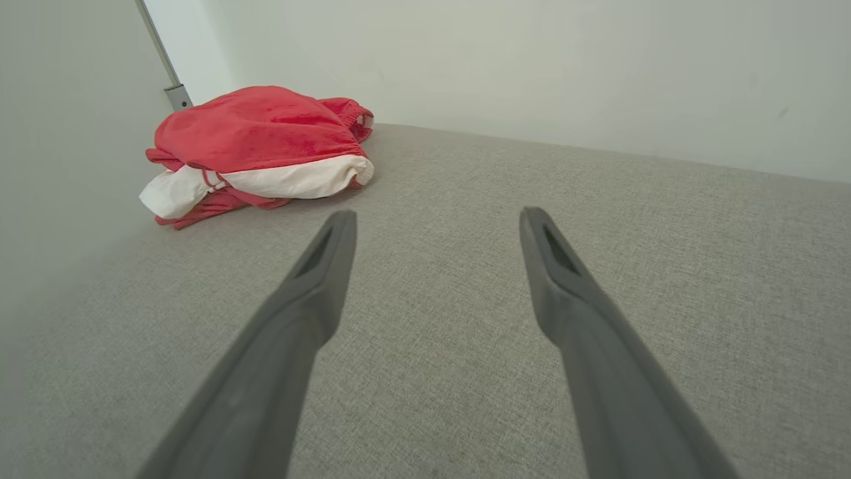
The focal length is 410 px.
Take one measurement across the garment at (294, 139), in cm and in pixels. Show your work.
Real size ≈ 22.8 cm
Edges: (165, 168), (373, 123)
Size in pixels = √((373 − 165)² + (168 − 123)²) = 213 px
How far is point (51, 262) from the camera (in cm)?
84.0
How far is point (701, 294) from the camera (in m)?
0.21
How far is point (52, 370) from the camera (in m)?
0.27
